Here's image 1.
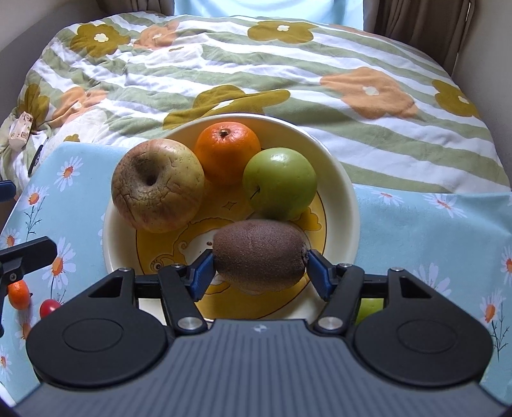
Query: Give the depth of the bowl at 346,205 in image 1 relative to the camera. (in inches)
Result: The bowl at 346,205 in image 1 sits about 6.7 in away.
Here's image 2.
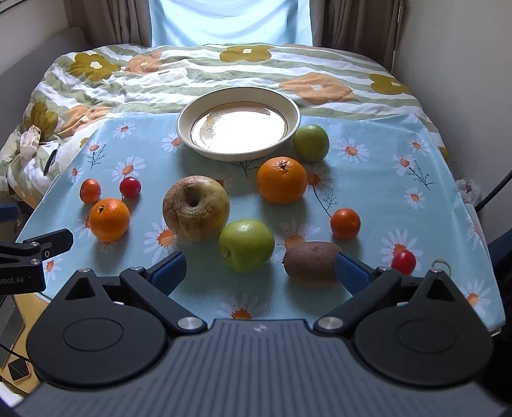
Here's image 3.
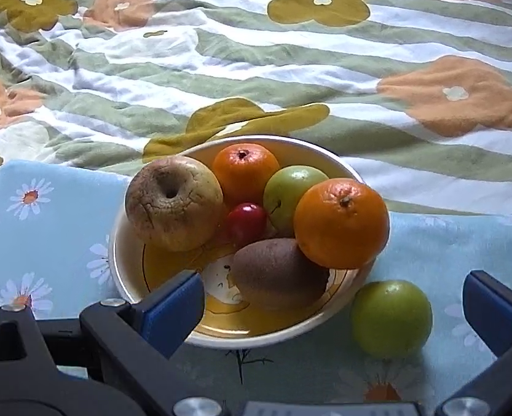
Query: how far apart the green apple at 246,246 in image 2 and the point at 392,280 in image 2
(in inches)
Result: The distance is about 6.2 in.
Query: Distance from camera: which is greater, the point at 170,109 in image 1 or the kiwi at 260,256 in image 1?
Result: The point at 170,109 in image 1 lies farther out.
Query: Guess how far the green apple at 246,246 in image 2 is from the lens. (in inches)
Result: The depth is 8.6 in.
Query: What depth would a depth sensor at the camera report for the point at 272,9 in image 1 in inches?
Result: Roughly 41.2 in.
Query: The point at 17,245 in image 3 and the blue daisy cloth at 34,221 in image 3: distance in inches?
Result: It's about 1.2 in.
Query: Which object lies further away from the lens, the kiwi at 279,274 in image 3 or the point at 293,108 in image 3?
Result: The point at 293,108 in image 3 lies farther out.
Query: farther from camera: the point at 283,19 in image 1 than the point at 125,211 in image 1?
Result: Yes.
